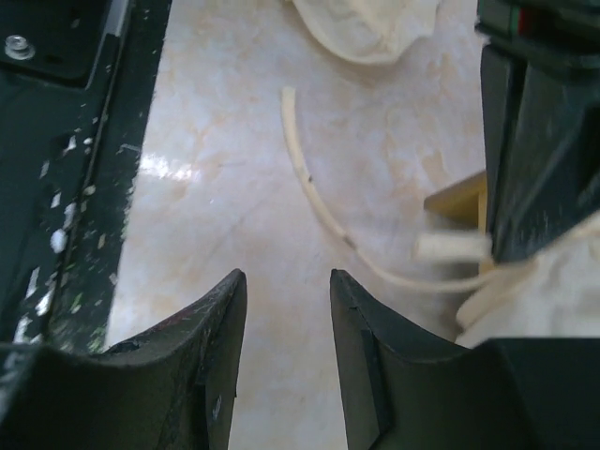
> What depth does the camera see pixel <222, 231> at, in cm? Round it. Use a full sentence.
The range from the camera to pixel <222, 231> is 24 centimeters.
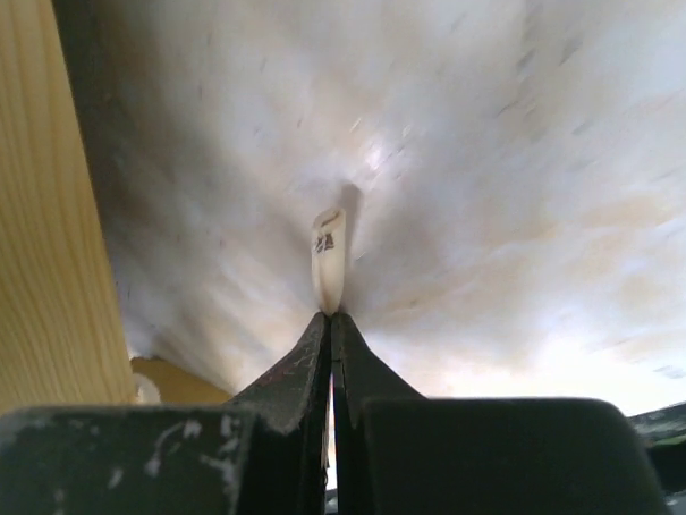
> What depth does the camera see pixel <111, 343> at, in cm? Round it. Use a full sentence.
The range from the camera to pixel <111, 343> is 11 centimeters.
